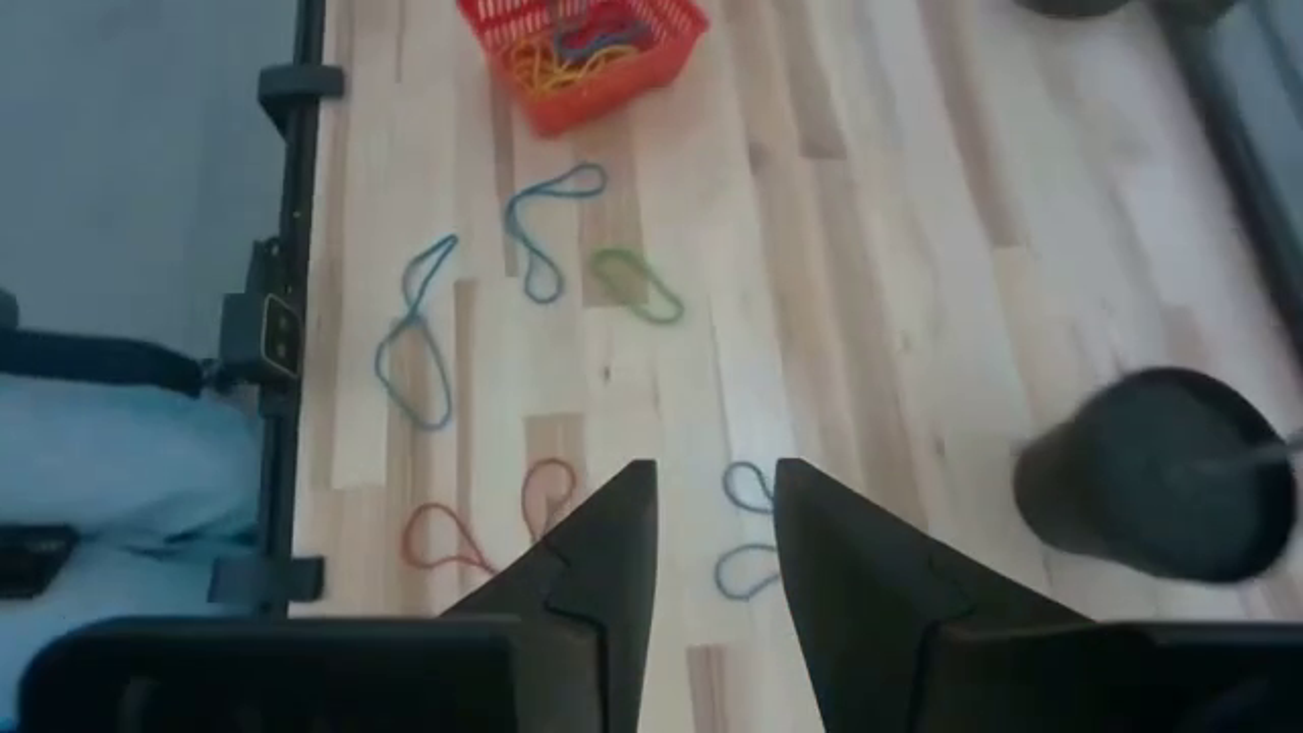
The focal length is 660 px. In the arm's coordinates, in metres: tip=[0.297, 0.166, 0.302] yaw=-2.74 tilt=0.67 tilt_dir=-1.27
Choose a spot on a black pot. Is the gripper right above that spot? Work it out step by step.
Black pot: at (1137, 495)
Going straight down, the gripper lands at: (629, 556)
Gap right in the picture ≈ 0.279 m
Gap up in the picture ≈ 0.030 m
Picture right, in the arm's axes = (cos(yaw), sin(yaw)) = (cos(-2.74), sin(-2.74)) = (-0.920, -0.391)
Picture up, in the arm's axes = (-sin(yaw), cos(yaw)) = (0.391, -0.920)
Move = gap right · picture right + gap up · picture up = 0.279 · (-0.920, -0.391) + 0.030 · (0.391, -0.920) = (-0.245, -0.137) m
Goal = tip + move = (0.297, 0.166) + (-0.245, -0.137) = (0.052, 0.029) m
Distance to move = √((-0.245)² + (-0.137)²) = 0.281 m
Lined up (within 0.02 m)? 0.281 ≥ 0.02, so no
